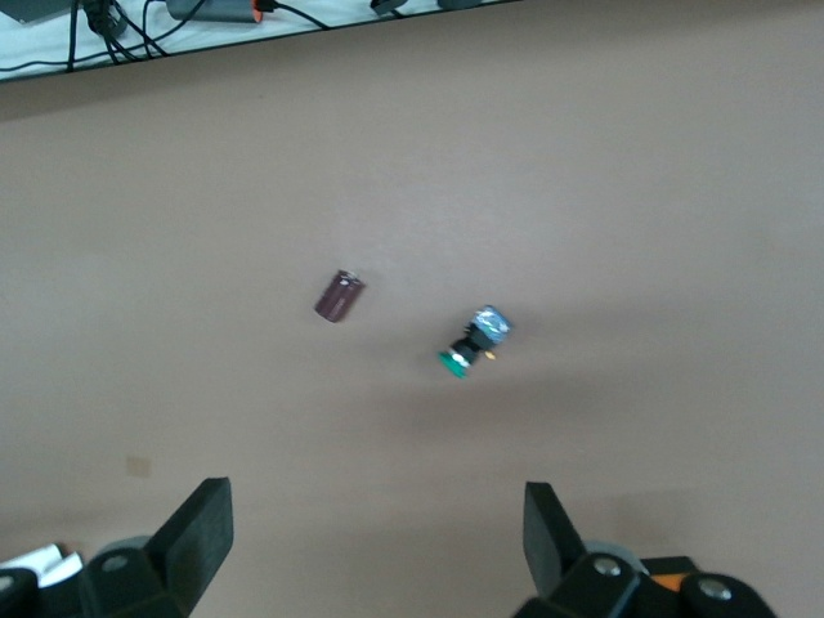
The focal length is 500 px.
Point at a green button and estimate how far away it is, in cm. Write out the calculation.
Position in the image: (470, 345)
Edge pixels: (452, 371), (502, 315)
Size in pixels = √((502 − 452)² + (371 − 315)²) = 75 px
True size ≈ 7.7 cm
Depth = focal length × true size / size in pixels = 500 × 7.7 / 75 = 51.3 cm
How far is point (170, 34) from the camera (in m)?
0.540
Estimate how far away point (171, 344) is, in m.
0.569
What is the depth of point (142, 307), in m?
0.568
